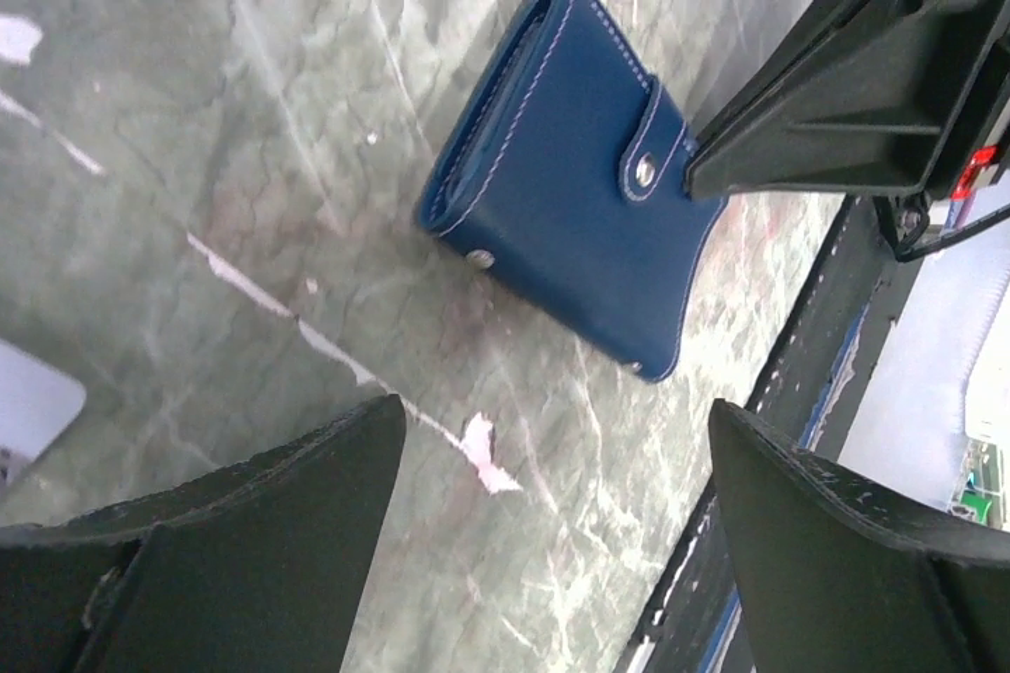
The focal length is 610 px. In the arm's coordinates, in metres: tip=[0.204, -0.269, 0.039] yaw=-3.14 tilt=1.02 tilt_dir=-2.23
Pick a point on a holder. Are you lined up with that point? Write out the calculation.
Holder: at (566, 184)
Where the gripper would land if it went straight down: (474, 389)
Offset right in the picture ≈ 0.017 m
Offset up in the picture ≈ 0.056 m
Picture right, in the arm's axes = (cos(yaw), sin(yaw)) = (cos(-3.14), sin(-3.14)) = (-1.000, -0.002)
Picture up, in the arm's axes = (-sin(yaw), cos(yaw)) = (0.002, -1.000)
Move = offset right × picture right + offset up × picture up = 0.017 × (-1.000, -0.002) + 0.056 × (0.002, -1.000) = (-0.017, -0.056) m
Target = tip + move = (0.204, -0.269) + (-0.017, -0.056) = (0.187, -0.325) m
Distance to move = √((-0.017)² + (-0.056)²) = 0.059 m
Lined up (within 0.02 m)? 0.059 ≥ 0.02, so no
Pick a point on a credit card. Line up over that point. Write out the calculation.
Credit card: at (23, 404)
Where the gripper would land if it went straight down: (474, 389)
Offset right in the picture ≈ -0.095 m
Offset up in the picture ≈ 0.014 m, after correcting for the viewing angle (in raw pixels, the point is below the landing spot)
Picture right, in the arm's axes = (cos(yaw), sin(yaw)) = (cos(-3.14), sin(-3.14)) = (-1.000, -0.002)
Picture up, in the arm's axes = (-sin(yaw), cos(yaw)) = (0.002, -1.000)
Move = offset right × picture right + offset up × picture up = -0.095 × (-1.000, -0.002) + 0.014 × (0.002, -1.000) = (0.095, -0.014) m
Target = tip + move = (0.204, -0.269) + (0.095, -0.014) = (0.299, -0.283) m
Distance to move = √(0.095² + (-0.014)²) = 0.096 m
Already lined up (within 0.02 m)? 0.096 ≥ 0.02, so no
